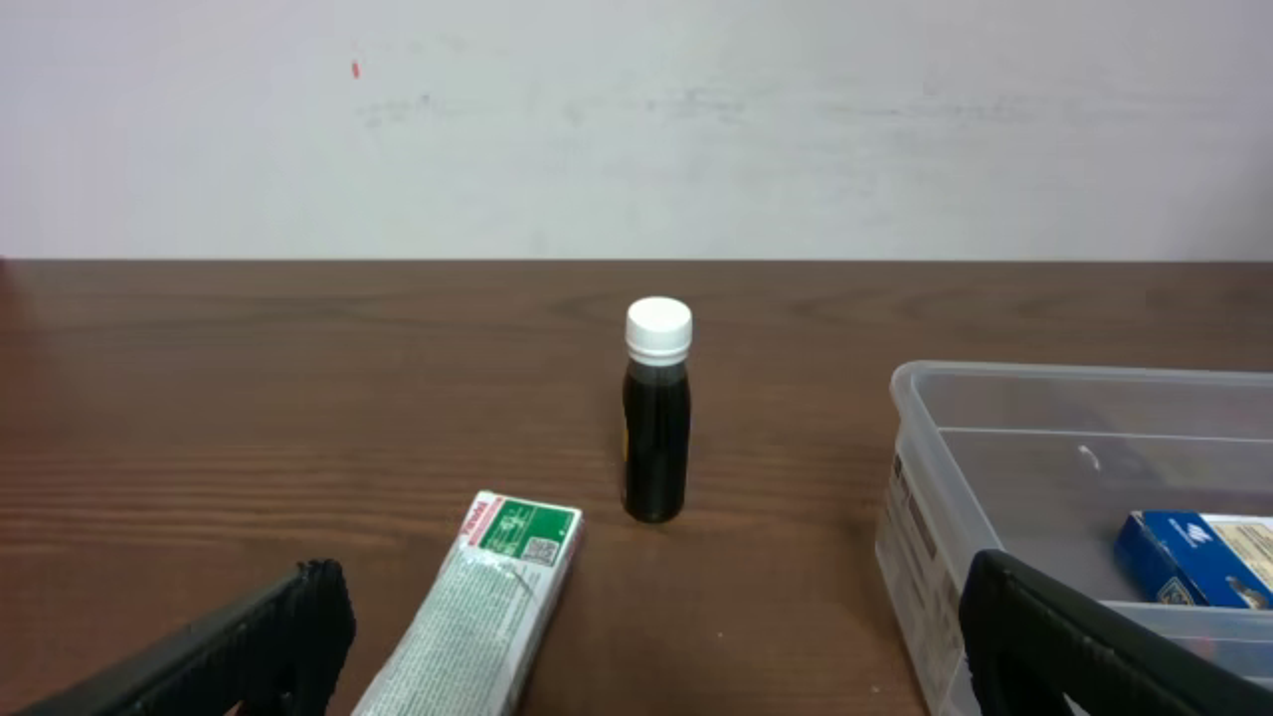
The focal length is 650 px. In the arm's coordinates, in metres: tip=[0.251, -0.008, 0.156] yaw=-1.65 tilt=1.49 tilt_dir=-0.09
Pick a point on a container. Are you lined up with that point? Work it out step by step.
Container: at (925, 506)
Where the gripper would land, going straight down: below the picture
Offset right in the picture ≈ 0.110 m
Offset up in the picture ≈ 0.113 m
Picture right, in the arm's axes = (cos(yaw), sin(yaw)) = (cos(-1.65), sin(-1.65)) = (-0.079, -0.997)
Picture up, in the arm's axes = (-sin(yaw), cos(yaw)) = (0.997, -0.079)
Move = offset right * picture right + offset up * picture up = 0.110 * (-0.079, -0.997) + 0.113 * (0.997, -0.079) = (0.104, -0.119) m
Target = tip + move = (0.251, -0.008) + (0.104, -0.119) = (0.355, -0.127) m
Length of the move = sqrt(0.104^2 + (-0.119)^2) = 0.158 m
Lined up (within 0.02 m)? 0.158 >= 0.02, so no
